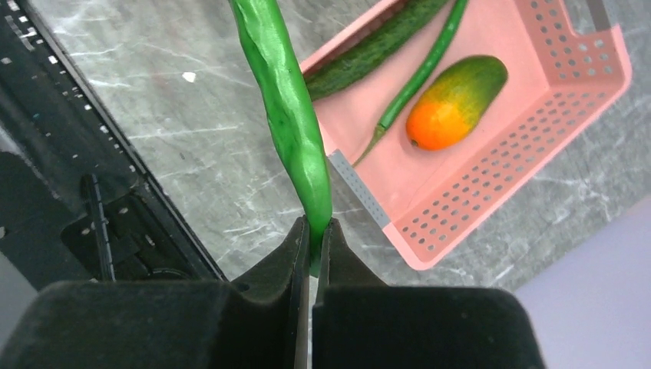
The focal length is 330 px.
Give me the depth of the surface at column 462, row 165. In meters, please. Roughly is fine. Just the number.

0.39

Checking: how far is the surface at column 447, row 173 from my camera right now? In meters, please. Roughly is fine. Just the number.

0.38

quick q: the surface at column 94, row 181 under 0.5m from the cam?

Yep.

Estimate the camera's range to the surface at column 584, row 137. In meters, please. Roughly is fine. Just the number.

0.44

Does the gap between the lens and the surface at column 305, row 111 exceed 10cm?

Yep.

